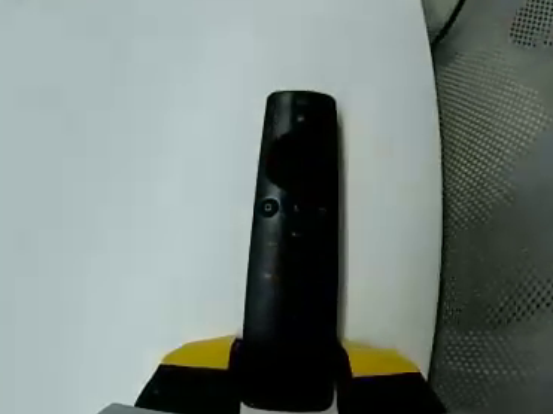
open gripper how much for the long black remote control? Give it in centimetres. Format: JSON

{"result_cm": 3.5}

